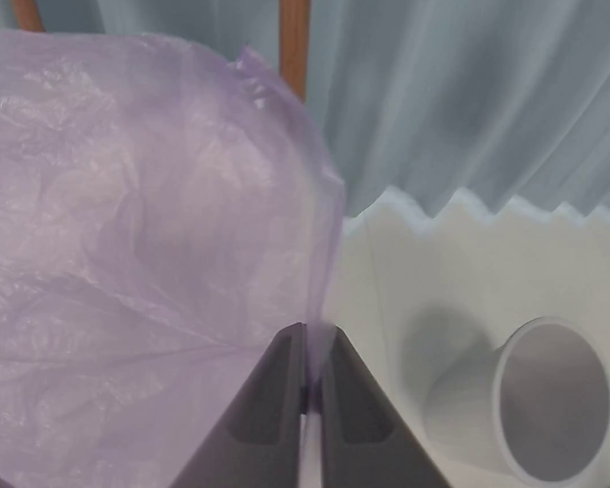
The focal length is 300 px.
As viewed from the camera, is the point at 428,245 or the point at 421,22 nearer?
the point at 421,22

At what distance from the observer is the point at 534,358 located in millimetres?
417

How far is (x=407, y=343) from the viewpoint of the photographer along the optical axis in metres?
0.56

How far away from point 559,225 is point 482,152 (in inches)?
20.94

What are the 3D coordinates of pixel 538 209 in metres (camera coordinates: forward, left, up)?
(0.724, -0.686, 0.066)

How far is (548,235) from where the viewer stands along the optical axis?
0.71 metres

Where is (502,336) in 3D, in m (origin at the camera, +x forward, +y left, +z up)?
(0.579, -0.428, -0.221)

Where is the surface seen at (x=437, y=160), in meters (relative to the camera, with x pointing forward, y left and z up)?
(0.565, -0.279, 0.166)

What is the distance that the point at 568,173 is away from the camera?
23.44 inches

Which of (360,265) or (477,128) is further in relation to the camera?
(360,265)

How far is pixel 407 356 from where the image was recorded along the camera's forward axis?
0.55 meters

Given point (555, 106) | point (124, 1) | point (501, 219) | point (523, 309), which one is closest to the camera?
point (124, 1)

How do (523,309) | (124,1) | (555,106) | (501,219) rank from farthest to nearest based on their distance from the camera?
(501,219)
(523,309)
(555,106)
(124,1)

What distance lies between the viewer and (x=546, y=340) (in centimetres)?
37.6

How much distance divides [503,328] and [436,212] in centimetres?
30.8

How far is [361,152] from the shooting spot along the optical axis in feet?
1.67

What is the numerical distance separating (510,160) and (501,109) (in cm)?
23.8

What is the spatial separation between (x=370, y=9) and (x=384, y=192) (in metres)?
0.46

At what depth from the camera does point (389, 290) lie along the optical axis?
2.023 feet

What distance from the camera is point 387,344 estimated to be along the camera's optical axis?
56.1 centimetres

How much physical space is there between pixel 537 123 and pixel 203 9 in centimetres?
67.9

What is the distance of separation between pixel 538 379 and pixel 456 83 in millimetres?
547

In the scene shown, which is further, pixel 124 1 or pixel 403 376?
pixel 403 376
